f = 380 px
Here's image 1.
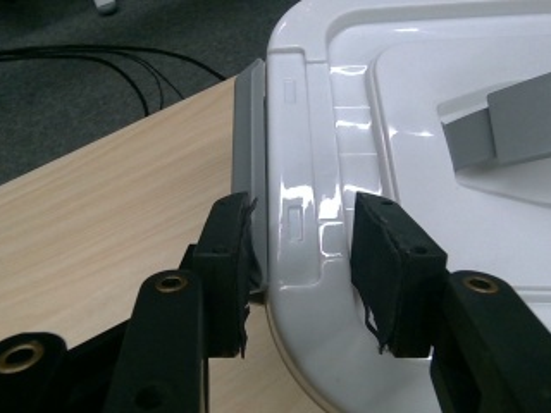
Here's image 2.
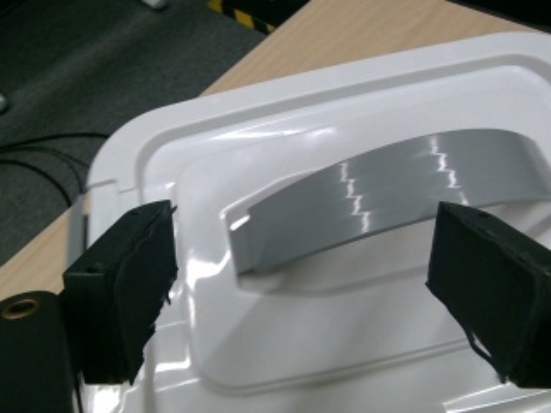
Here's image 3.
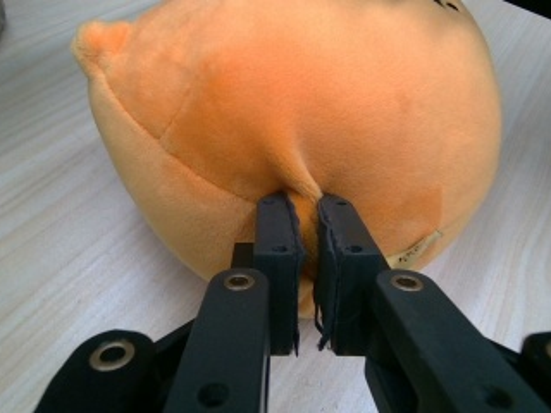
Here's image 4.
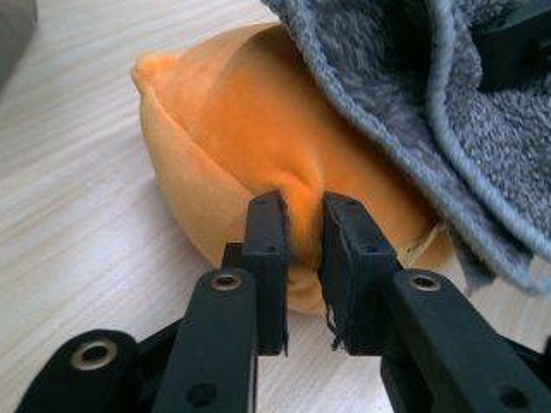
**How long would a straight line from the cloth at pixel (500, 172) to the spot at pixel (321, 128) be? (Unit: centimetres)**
5.4cm

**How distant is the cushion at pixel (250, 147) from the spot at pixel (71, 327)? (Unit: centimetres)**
9.9cm

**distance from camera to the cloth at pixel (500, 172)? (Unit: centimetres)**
10.8cm

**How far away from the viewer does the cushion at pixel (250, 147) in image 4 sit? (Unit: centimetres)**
10.1cm

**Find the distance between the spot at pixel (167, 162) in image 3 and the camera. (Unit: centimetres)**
9.5cm

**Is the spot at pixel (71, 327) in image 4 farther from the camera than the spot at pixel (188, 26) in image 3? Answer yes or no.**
Yes

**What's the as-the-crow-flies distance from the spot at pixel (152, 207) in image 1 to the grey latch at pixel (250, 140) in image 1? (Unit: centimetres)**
16.5cm

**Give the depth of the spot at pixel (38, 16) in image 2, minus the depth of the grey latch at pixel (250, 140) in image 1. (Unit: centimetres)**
148.4cm

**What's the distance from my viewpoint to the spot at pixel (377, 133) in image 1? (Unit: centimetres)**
15.5cm

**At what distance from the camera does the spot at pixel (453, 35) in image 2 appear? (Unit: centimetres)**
38.8cm

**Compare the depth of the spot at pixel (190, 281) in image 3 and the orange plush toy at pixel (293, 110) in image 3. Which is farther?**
The spot at pixel (190, 281) in image 3

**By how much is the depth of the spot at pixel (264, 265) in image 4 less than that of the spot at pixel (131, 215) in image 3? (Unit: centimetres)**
9.0cm

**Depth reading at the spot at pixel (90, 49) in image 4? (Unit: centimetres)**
22.9cm

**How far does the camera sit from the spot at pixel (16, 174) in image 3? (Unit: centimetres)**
16.6cm

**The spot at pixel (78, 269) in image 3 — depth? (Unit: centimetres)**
14.5cm

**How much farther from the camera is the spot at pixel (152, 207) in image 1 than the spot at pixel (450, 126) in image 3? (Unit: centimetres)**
15.5cm

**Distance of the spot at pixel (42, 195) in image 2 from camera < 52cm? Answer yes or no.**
No

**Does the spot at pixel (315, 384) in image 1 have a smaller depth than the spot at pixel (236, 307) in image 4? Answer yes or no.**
No

